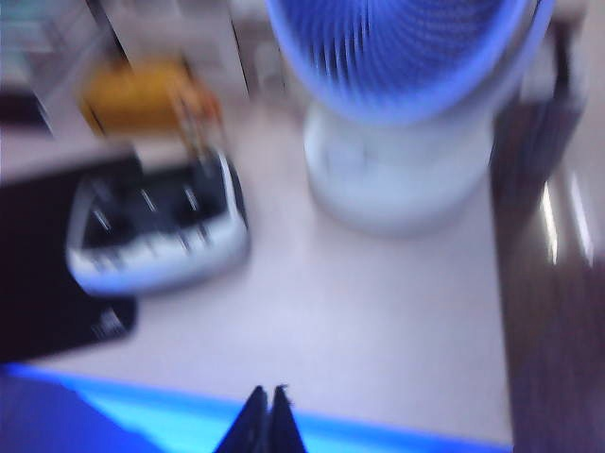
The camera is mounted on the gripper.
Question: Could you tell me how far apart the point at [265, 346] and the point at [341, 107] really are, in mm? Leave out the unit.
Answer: 224

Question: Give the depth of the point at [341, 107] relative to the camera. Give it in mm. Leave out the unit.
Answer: 320

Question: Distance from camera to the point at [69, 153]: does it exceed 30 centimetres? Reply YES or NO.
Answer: YES.

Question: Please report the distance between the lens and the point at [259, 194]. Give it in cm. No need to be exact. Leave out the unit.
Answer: 50

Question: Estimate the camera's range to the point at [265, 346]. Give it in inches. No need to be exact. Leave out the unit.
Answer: 16

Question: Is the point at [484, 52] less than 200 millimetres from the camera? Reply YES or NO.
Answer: NO.

